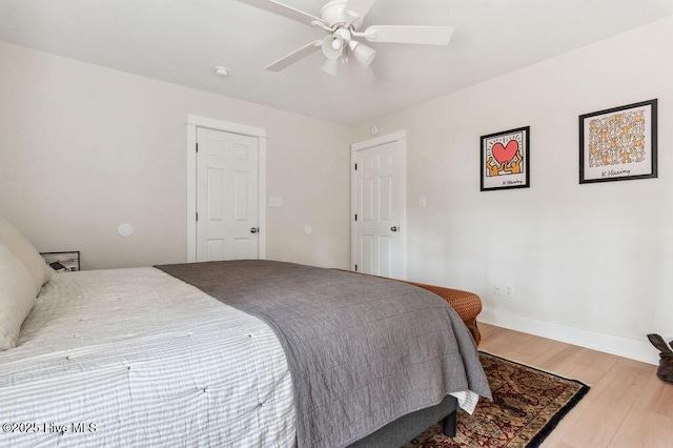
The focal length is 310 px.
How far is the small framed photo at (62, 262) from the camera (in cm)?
250.8
